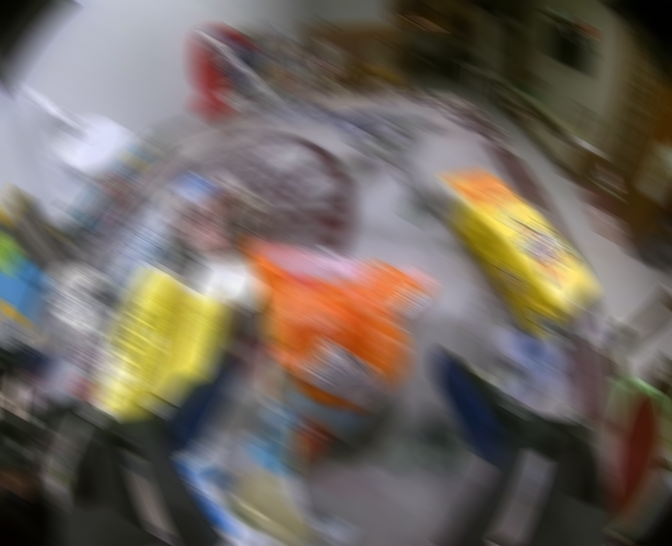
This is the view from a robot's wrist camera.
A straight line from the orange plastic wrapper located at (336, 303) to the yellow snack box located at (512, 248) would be 117 mm long.
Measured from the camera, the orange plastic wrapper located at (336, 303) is 111 mm away.
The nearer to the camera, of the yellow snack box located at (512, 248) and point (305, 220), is the yellow snack box located at (512, 248).
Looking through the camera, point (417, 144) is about 282 mm away.
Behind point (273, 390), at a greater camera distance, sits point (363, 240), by 96 mm.
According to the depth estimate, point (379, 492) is 101 mm from the camera.
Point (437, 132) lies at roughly 304 mm from the camera.
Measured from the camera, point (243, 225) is 180 mm away.
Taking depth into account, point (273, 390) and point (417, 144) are 313 mm apart.
